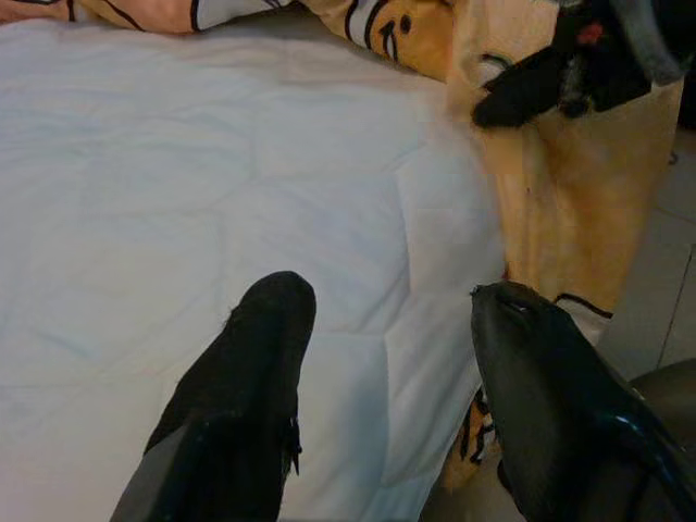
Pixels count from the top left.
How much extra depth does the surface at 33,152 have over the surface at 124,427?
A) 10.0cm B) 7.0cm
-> A)
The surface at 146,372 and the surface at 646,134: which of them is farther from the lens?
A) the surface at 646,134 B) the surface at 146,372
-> A)
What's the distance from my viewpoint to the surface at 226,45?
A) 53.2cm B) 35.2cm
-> B)
